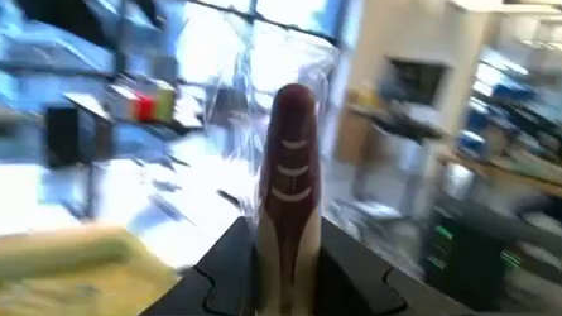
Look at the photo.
How distant is the point at column 207, row 147 from the point at column 364, row 5, in m?
2.38 meters
Depth of the point at column 207, row 147 minus depth of the point at column 495, row 135, in m?
1.27 meters
what's the gap in depth from the point at column 486, row 220 to the point at column 181, row 205
In m, please.
0.53 meters
What's the distance to the point at column 413, row 181 from the camera position, in m?
3.70 meters
Checking: how far is the point at column 483, row 57 from my camera right now, in m?
4.39 meters
Please compute the straight-line distance between the point at column 495, row 135 and the point at column 483, row 57. In m, please.
1.69 meters
